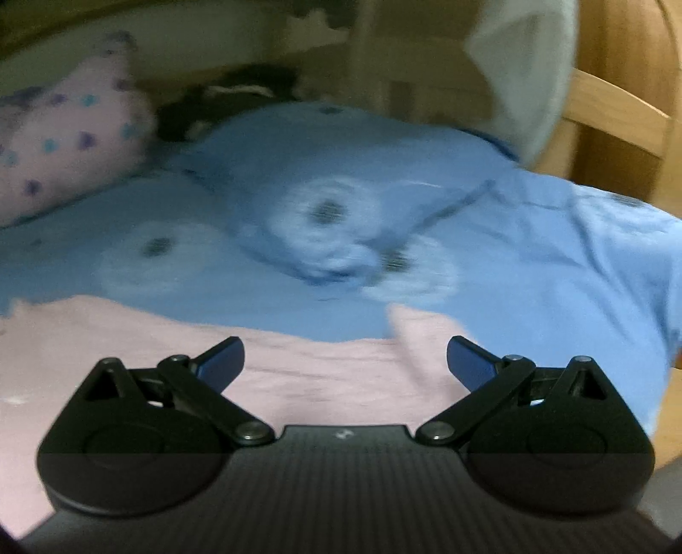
Camera-to-point (318, 47) range? -> 826 millimetres
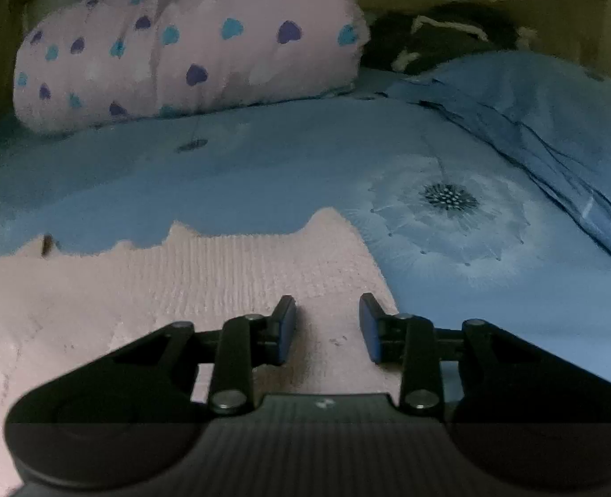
Camera-to-point (301, 118) range? -> 490 millimetres
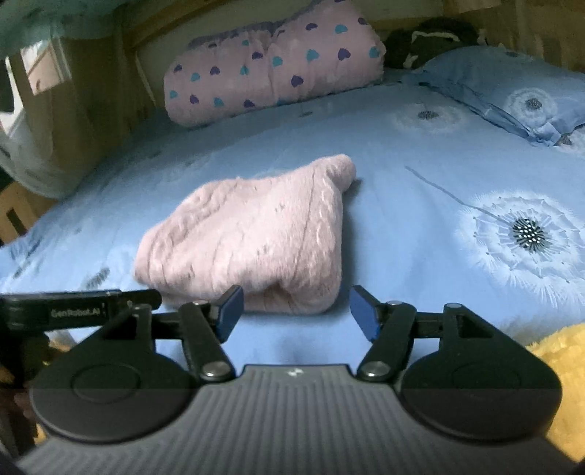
Camera-to-point (361, 302) range? -> 113 millimetres
